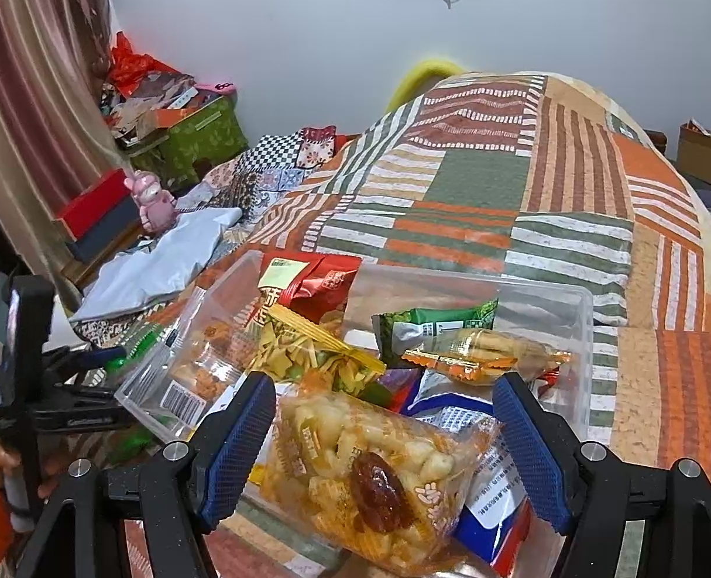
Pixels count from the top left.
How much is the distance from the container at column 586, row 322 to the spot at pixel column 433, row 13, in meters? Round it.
1.41
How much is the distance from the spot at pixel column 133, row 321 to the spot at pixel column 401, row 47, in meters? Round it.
1.33
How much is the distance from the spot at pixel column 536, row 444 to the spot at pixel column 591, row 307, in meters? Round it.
0.12
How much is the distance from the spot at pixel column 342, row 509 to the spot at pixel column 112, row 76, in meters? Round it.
2.24
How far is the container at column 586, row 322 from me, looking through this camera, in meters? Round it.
0.15
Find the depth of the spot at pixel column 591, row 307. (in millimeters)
160
